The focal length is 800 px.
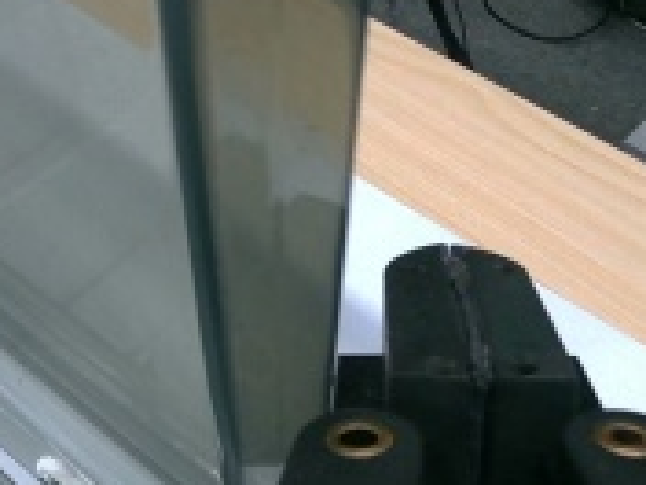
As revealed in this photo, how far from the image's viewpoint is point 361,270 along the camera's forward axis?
219mm

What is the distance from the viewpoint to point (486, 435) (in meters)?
0.08

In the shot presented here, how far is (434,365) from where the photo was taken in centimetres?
7.7

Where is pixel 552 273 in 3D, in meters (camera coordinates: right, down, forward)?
(0.075, 0.010, 0.255)

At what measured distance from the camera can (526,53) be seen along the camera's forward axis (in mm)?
1422

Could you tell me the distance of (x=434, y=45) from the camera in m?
1.42

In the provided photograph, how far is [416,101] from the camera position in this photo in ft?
1.01

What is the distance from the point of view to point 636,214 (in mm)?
274

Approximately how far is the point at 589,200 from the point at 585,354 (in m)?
0.09

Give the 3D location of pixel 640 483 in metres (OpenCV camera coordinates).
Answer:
(0.026, 0.019, 0.062)

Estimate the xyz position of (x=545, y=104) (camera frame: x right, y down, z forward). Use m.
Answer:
(0.377, -0.232, 1.331)

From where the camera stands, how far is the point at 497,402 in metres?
0.07

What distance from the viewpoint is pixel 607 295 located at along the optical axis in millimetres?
250
